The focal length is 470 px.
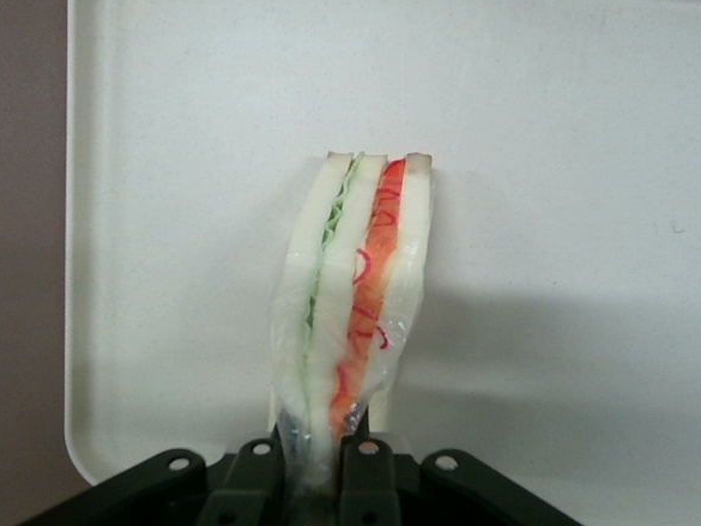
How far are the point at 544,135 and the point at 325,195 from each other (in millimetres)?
111

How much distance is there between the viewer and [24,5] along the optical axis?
21.7 centimetres

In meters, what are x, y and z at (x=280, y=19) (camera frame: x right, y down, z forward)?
(-0.031, -0.110, 0.211)

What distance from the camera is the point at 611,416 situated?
0.221 m

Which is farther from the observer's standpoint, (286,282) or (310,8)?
(310,8)

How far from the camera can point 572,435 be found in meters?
0.223

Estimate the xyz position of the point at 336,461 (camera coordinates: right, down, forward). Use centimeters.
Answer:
(-0.4, 5.2, 12.2)

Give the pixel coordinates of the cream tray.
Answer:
[578,151]

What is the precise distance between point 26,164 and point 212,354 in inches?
5.00

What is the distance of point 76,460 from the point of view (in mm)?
236

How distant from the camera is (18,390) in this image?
240 mm

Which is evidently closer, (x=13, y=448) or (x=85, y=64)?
(x=85, y=64)

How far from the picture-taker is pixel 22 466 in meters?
0.245

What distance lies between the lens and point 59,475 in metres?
0.245

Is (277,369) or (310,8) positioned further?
(310,8)

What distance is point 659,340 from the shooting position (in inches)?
8.52

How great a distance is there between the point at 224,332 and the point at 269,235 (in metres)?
0.053

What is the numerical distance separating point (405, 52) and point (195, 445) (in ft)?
0.708

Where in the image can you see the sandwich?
[355, 294]
